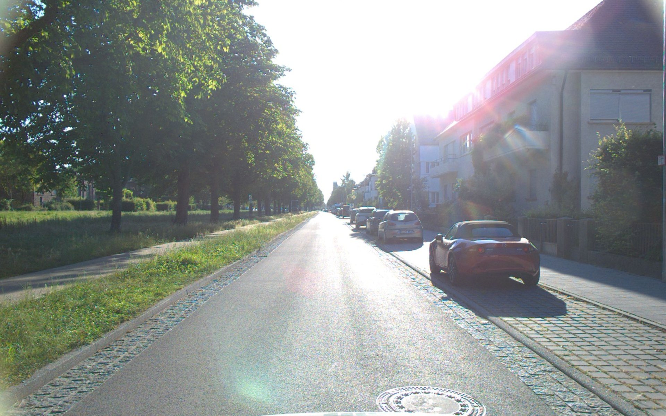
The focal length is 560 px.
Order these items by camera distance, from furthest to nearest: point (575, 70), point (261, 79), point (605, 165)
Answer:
point (261, 79)
point (575, 70)
point (605, 165)

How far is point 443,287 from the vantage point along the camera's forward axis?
11.1 metres

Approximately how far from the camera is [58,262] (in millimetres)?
13248

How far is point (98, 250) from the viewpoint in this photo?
15.8 metres

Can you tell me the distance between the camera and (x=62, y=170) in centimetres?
2128

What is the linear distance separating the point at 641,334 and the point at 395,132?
170 ft

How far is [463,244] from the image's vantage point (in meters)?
11.1

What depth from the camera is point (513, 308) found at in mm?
8590

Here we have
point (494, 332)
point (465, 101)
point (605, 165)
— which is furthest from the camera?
point (465, 101)

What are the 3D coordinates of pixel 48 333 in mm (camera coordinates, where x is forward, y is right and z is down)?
(6092, -3155, 1338)

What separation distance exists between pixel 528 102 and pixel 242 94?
1437 centimetres

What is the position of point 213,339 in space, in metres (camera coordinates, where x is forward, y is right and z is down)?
(6.63, -1.47, 1.53)

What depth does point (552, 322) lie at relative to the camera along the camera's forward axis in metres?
7.51

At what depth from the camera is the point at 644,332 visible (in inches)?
273

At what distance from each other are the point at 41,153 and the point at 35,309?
54.3ft

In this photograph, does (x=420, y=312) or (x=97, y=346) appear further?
(x=420, y=312)

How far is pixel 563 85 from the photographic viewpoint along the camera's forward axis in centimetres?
2435

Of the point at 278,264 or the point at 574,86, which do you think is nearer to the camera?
the point at 278,264

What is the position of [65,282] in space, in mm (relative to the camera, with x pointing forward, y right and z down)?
(11054, -5389, 1454)

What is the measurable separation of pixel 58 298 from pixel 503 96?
26.2 m

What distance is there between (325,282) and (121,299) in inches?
166

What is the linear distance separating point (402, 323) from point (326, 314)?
127cm

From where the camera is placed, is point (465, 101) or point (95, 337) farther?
point (465, 101)
